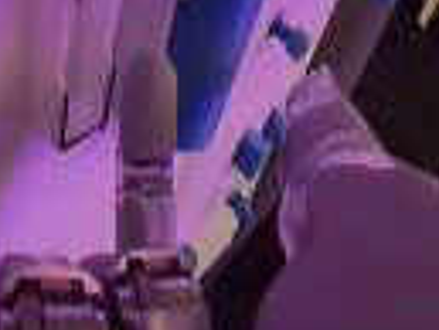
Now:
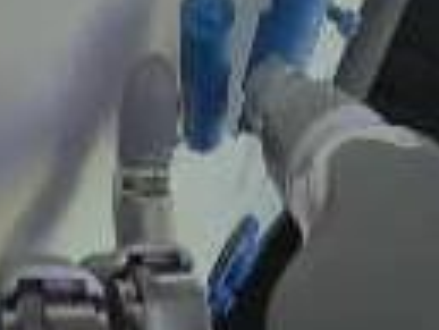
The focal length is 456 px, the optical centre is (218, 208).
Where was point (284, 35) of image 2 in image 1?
[204, 33]
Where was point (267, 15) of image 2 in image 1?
[183, 3]
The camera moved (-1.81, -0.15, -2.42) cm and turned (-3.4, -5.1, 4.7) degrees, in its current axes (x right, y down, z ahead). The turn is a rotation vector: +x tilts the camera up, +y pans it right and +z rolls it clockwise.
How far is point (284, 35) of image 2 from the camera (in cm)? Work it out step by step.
Match in image 1: (204, 33)
Lens distortion: too large to triangulate
Depth ≈ 14.9 cm
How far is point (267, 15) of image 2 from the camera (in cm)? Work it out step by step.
Match in image 1: (183, 3)
Lens distortion: too large to triangulate
Depth ≈ 14.8 cm
